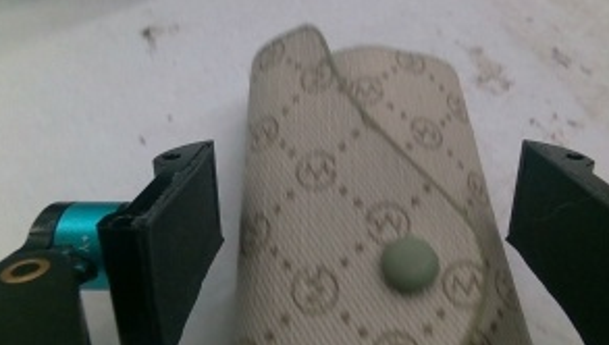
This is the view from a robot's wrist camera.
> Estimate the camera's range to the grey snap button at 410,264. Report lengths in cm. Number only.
7.4
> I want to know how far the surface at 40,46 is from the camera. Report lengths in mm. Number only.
150
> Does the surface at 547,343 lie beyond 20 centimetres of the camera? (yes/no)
No.
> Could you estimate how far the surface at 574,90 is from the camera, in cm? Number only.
15.2
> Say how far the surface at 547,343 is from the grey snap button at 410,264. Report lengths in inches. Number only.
2.5
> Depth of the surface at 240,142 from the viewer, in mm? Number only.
135
